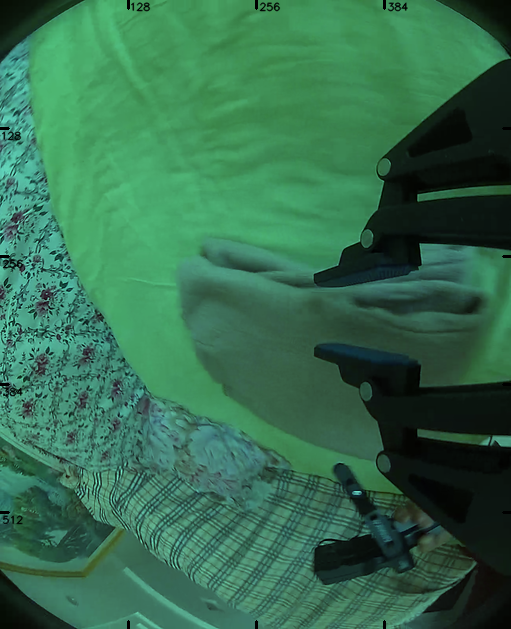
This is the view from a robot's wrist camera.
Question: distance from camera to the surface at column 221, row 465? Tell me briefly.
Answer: Around 557 mm.

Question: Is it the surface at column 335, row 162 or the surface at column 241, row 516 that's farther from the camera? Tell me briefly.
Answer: The surface at column 241, row 516, by depth.

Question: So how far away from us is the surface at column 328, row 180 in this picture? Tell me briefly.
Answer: 145 mm, roughly.

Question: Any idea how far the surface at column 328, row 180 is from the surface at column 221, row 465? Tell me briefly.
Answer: Looks like 659 mm.

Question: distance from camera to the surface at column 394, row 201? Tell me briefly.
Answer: Roughly 67 mm.

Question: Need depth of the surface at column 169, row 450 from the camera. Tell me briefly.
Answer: It's 579 mm away.

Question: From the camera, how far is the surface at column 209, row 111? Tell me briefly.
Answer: Somewhere near 142 mm.

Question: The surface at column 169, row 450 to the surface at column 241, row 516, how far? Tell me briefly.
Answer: It comes to 289 mm.

